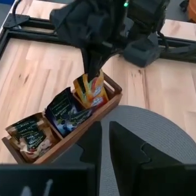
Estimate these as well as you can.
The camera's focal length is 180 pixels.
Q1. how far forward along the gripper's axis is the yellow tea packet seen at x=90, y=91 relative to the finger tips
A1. 24.5 centimeters

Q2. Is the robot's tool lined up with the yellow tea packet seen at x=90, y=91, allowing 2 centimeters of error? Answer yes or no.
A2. no

